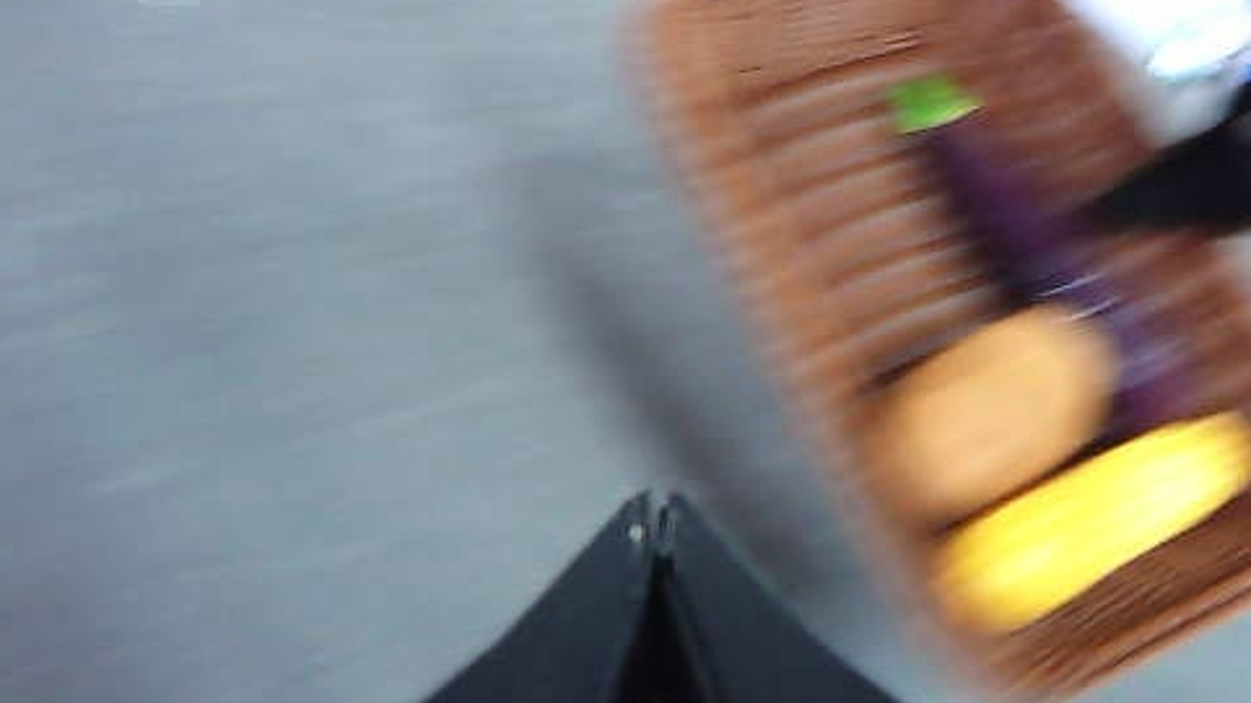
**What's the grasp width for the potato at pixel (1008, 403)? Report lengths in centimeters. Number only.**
5.6

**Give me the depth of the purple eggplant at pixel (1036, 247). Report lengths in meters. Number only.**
0.483

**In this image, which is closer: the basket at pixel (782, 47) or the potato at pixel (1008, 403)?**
potato

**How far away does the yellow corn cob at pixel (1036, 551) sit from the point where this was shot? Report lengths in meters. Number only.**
0.402

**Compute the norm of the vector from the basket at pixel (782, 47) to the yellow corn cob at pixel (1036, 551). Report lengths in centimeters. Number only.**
24.5

